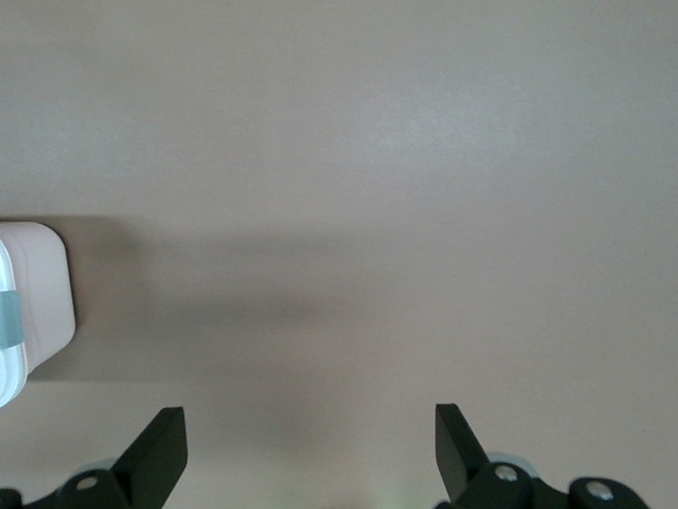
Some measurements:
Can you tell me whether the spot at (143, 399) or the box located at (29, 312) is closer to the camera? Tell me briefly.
The box located at (29, 312), I think.
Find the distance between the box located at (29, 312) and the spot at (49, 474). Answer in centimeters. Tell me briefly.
I get 36.3 cm.
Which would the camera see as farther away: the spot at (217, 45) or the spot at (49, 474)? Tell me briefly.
The spot at (49, 474) is further away.
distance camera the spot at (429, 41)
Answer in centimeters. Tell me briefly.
I'd estimate 53.4 cm.
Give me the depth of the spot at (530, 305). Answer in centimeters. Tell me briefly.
The camera is 59.0 cm from the spot at (530, 305).
